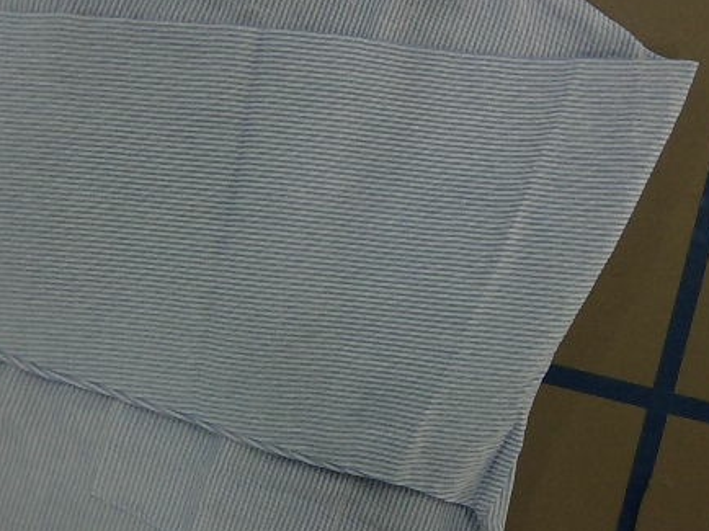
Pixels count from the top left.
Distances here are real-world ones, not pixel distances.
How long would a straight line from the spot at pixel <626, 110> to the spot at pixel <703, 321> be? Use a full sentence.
The actual distance between the spot at pixel <626, 110> and the spot at pixel <703, 321> is close to 10.5 cm.
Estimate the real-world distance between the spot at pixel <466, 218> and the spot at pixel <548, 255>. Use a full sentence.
A straight line from the spot at pixel <466, 218> to the spot at pixel <548, 255> would be 4.0 cm long.
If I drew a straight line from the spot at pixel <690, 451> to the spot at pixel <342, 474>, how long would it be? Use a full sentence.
A string stretched from the spot at pixel <690, 451> to the spot at pixel <342, 474> would measure 16.2 cm.
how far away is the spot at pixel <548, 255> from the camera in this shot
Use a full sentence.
The spot at pixel <548, 255> appears at a camera distance of 34.0 cm.
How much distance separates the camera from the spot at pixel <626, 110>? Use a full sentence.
Seen from the camera, the spot at pixel <626, 110> lies at a depth of 33.8 cm.
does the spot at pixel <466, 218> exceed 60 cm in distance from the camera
No.
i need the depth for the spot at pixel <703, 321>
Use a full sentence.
Judging by eye, the spot at pixel <703, 321> is 35.7 cm from the camera.
